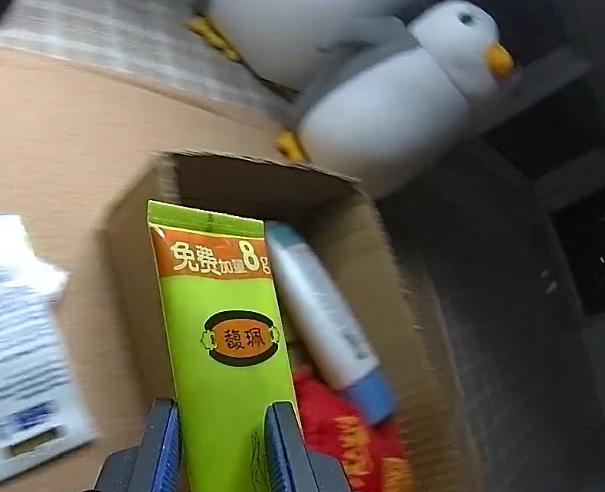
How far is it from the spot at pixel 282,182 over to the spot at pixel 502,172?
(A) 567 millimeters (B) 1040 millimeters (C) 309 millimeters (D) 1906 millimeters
(B) 1040 millimeters
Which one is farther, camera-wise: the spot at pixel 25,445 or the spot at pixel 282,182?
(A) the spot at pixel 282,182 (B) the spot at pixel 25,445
(A) the spot at pixel 282,182
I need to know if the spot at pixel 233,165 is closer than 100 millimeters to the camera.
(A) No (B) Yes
(A) No
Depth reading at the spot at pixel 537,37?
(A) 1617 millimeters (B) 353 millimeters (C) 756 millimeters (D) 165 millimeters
(C) 756 millimeters
